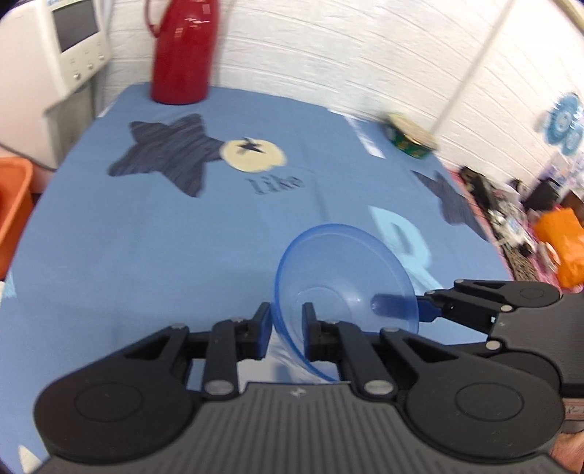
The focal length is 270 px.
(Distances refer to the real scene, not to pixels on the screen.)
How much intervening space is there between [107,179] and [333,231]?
327 millimetres

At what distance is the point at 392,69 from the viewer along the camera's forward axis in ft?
1.936

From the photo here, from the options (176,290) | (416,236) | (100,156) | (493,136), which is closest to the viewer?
(176,290)

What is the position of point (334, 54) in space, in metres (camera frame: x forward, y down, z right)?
(0.550, -0.459, 0.081)

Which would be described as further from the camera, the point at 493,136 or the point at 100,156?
the point at 493,136

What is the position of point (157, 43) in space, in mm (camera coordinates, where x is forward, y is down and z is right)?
(371, -390, -283)

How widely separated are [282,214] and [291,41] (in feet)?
1.491

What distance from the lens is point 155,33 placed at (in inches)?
13.82

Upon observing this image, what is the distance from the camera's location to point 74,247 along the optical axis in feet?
0.759

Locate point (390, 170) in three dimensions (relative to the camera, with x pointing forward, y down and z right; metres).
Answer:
(0.558, -0.157, 0.193)

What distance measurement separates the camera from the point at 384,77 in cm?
61.2

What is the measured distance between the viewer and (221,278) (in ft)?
0.921

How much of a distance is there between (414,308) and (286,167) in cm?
33.0

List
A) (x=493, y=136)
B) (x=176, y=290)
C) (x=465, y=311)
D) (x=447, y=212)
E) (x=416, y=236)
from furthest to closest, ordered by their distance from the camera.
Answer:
(x=493, y=136), (x=447, y=212), (x=416, y=236), (x=176, y=290), (x=465, y=311)

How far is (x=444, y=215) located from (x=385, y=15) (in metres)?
0.506

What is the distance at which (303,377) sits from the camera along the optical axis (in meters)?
0.244

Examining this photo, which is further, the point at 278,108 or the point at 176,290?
the point at 278,108

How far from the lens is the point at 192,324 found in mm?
240

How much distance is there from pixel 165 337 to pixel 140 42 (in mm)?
678

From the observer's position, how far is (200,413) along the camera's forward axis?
0.048 m

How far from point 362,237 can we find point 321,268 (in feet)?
0.116

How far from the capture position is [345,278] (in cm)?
19.3

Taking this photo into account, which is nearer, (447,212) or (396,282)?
(396,282)
